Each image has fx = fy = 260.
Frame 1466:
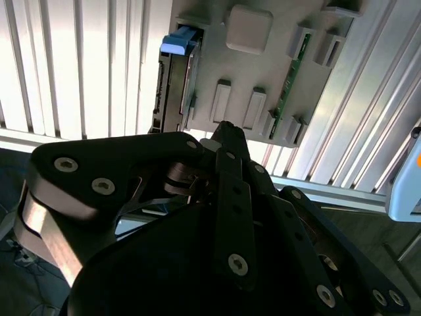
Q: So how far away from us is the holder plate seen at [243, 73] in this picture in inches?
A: 13.0 in
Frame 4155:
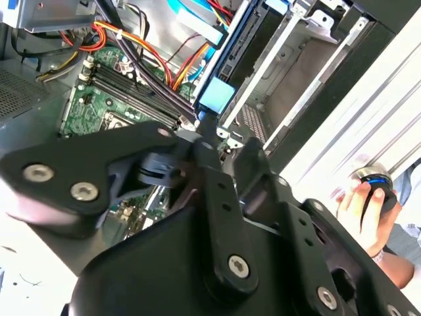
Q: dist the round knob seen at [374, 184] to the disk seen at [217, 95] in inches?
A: 12.8 in
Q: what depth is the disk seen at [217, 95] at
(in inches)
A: 8.9 in
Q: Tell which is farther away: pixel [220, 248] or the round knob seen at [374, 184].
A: the round knob seen at [374, 184]
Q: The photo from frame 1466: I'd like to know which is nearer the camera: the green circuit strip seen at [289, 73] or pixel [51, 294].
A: the green circuit strip seen at [289, 73]
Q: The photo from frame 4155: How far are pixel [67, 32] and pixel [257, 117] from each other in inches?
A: 9.9 in
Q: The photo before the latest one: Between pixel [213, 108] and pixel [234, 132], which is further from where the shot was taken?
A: pixel [213, 108]
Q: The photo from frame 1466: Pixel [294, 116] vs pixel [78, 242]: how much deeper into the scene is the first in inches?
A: 11.5 in
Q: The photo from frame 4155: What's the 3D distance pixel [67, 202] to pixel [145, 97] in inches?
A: 12.7 in
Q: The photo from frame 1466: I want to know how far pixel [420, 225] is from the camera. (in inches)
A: 57.0 in
